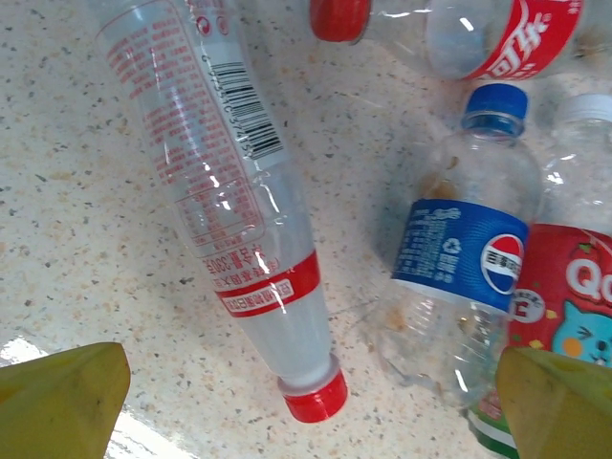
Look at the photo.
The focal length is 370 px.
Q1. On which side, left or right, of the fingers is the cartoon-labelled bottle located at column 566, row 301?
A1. right

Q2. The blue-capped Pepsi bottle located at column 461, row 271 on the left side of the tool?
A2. no

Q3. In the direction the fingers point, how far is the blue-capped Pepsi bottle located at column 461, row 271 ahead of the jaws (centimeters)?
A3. 6.8 centimeters

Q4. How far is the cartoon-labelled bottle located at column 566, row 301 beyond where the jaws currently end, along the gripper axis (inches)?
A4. 3.2 inches

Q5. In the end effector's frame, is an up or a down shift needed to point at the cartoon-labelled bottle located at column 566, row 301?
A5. down

